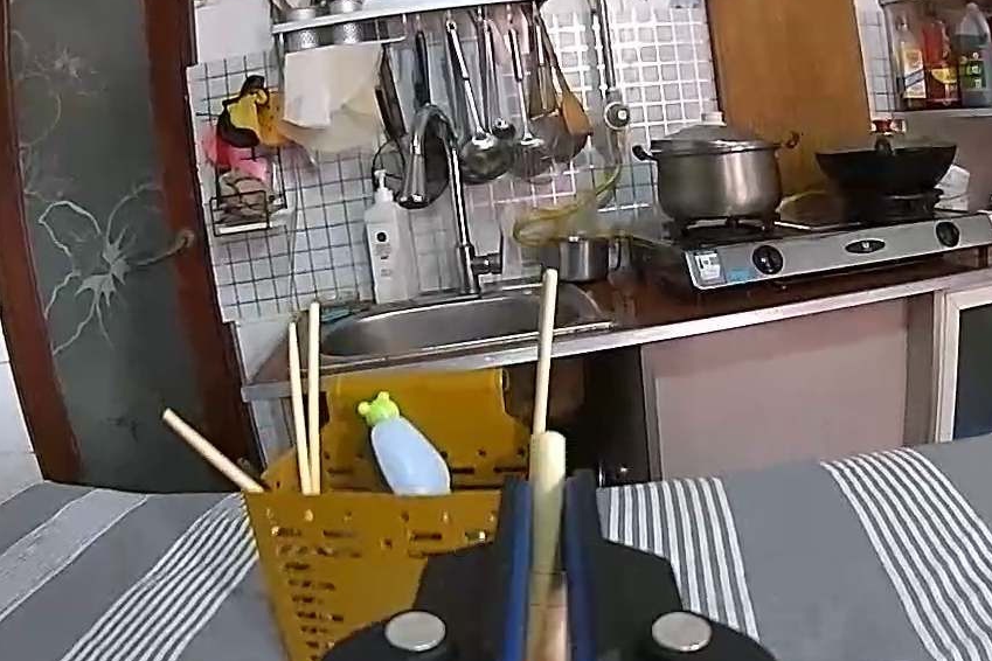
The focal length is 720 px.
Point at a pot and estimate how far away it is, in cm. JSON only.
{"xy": [712, 167], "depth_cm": 126.2}
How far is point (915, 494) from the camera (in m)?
0.47
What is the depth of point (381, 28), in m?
1.42
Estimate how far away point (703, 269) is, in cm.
116.2
